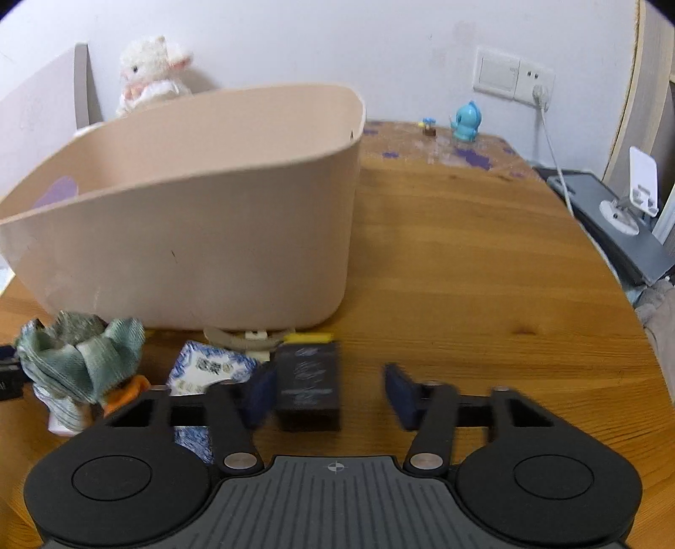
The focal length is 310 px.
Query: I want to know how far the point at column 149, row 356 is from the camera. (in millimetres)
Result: 191 millimetres
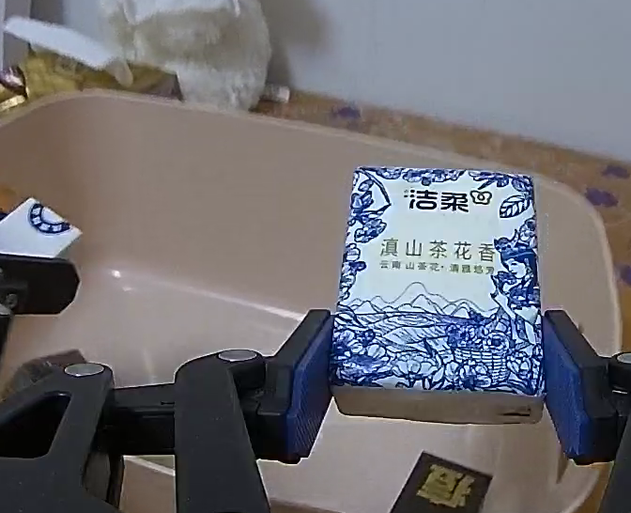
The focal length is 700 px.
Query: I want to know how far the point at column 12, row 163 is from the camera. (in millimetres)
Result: 357 millimetres
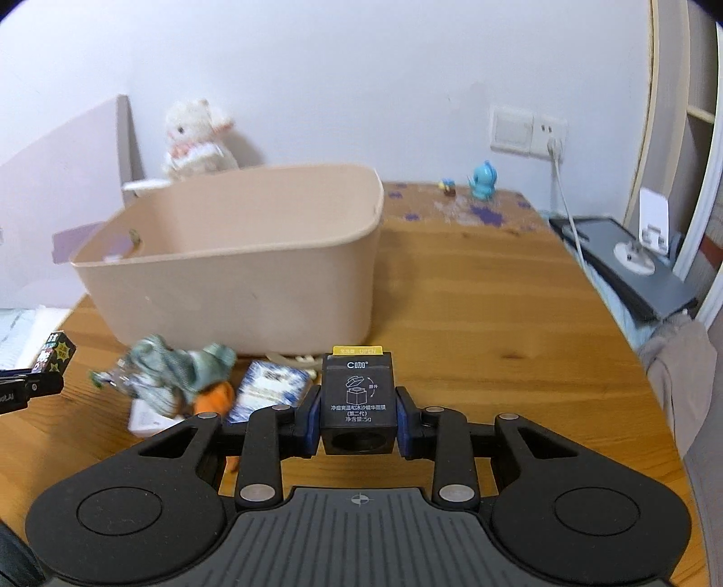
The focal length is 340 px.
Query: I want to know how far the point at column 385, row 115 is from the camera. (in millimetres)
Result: 577 millimetres
